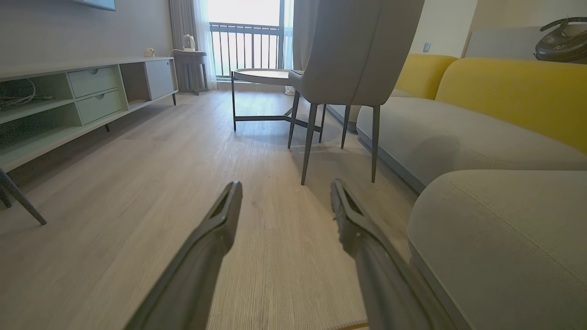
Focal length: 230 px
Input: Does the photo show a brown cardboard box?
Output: No
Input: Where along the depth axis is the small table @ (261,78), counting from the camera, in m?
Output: 1.41 m, roughly.
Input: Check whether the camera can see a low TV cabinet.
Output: Yes
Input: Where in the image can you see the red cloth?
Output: I don't see the red cloth anywhere in the frame.
